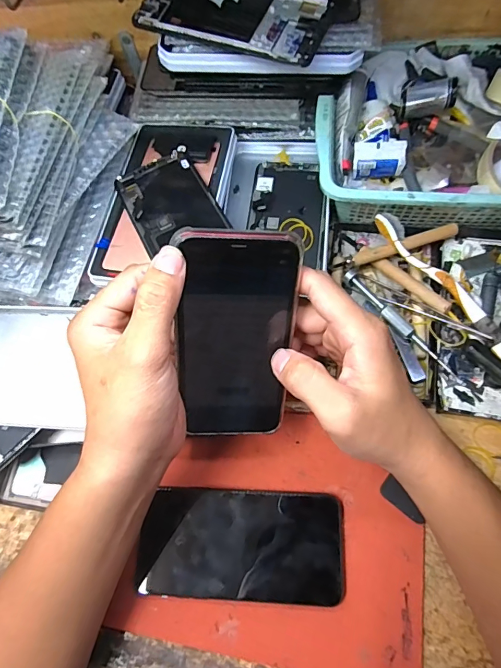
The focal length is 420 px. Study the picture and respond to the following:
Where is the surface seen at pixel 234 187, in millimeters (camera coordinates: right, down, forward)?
(-16, -147, 420)

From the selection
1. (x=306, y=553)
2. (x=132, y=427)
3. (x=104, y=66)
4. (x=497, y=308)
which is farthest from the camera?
(x=104, y=66)

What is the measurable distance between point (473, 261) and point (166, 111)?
1.089 feet

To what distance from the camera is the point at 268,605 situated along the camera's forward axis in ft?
1.012

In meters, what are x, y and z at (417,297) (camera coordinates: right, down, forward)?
(0.152, -0.033, 0.380)

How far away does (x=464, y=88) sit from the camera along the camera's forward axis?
1.273ft

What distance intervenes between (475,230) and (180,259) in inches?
12.03

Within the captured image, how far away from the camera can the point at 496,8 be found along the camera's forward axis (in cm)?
37.9

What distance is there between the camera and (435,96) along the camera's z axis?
38.6 centimetres

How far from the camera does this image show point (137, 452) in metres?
0.233

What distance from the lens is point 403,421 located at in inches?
9.71

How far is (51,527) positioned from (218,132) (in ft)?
1.176

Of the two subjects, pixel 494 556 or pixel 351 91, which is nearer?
pixel 494 556

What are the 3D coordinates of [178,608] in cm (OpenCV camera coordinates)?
(-5.4, 20.5, 31.2)

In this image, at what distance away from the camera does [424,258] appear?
0.402 metres

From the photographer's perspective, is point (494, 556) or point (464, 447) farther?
point (464, 447)

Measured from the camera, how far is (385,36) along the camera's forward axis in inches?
16.24

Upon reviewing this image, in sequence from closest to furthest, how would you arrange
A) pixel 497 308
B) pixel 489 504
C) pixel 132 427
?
1. pixel 132 427
2. pixel 489 504
3. pixel 497 308

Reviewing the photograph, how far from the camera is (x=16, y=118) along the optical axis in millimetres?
317

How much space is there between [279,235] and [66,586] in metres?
0.244

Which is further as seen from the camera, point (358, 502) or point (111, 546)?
point (358, 502)

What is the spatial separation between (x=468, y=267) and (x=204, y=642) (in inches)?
15.13

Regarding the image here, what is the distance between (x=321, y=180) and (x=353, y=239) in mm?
78
